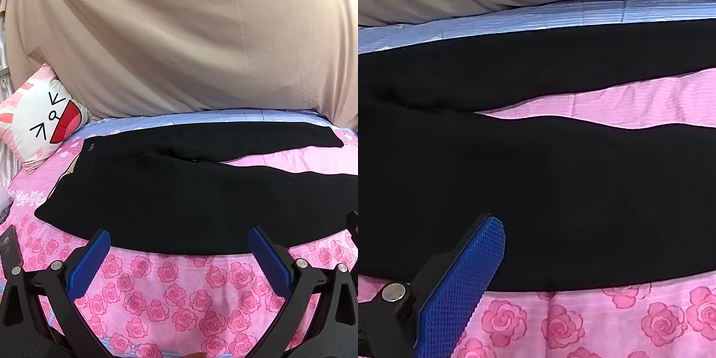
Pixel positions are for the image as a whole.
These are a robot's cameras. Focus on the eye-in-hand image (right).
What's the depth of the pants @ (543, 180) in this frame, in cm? 31.1 centimetres, roughly.
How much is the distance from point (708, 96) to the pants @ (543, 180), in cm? Best guess: 22.5 centimetres.
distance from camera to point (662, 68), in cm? Somewhere near 41.0 centimetres.
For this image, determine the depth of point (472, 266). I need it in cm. The camera is 10.3 centimetres from point (472, 266).
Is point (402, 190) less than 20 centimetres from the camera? No.
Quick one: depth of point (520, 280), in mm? Estimated at 256 millimetres.
